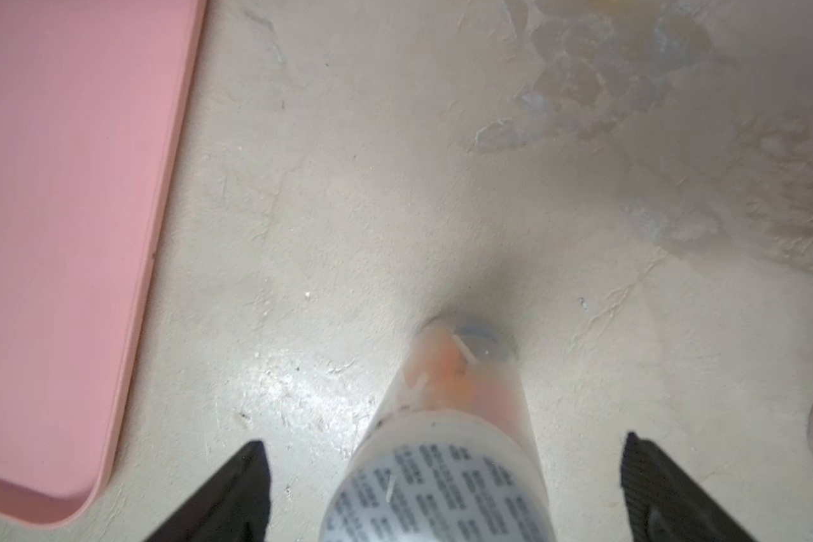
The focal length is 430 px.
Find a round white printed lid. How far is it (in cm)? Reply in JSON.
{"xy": [437, 535], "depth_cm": 9.4}
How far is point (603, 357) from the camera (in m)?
0.213
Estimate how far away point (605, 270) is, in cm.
21.1
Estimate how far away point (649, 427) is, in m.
0.213
